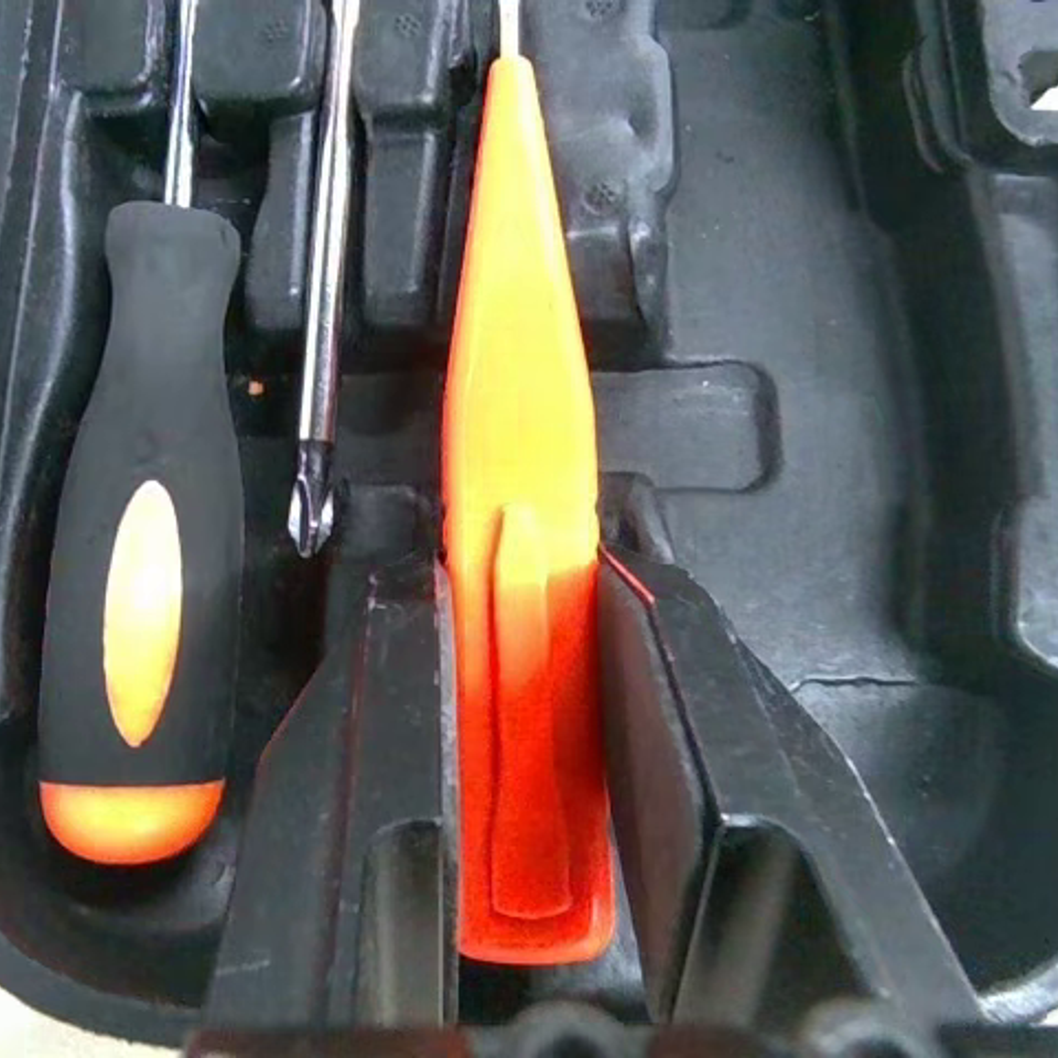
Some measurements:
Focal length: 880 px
Sweeping your gaze from the left side of the picture, which of the orange-and-black screwdriver at pixel <142, 598> or the orange utility knife at pixel <519, 397> would you notice later? Answer: The orange utility knife
From the camera's view, which side of the orange utility knife at pixel <519, 397> should you push, right or left, to slide it away from the orange-and-black screwdriver at pixel <142, 598>? Answer: Left
